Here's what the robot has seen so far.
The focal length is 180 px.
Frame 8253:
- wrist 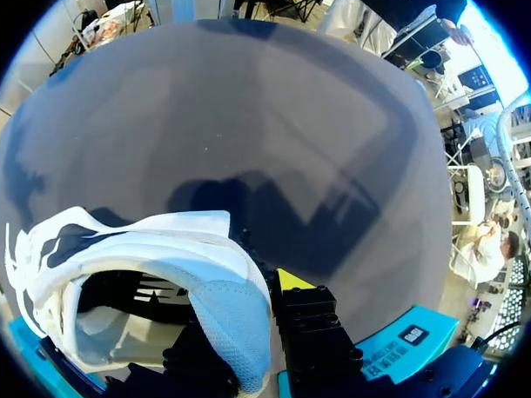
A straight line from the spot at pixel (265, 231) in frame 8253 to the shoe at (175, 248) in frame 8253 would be 14 centimeters long.
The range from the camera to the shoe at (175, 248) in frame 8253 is 8 centimeters.
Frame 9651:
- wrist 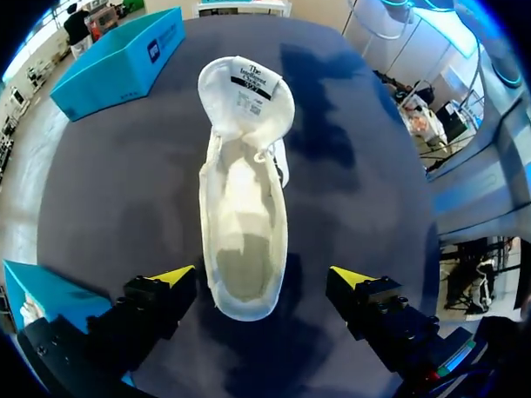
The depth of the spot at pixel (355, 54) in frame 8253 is 28 centimeters.
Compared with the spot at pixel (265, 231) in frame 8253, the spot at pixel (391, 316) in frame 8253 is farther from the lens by 5 centimeters.
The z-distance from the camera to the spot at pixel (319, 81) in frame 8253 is 25 centimeters.
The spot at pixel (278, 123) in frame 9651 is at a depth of 13 centimeters.
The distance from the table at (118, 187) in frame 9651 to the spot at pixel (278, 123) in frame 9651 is 28 centimeters.
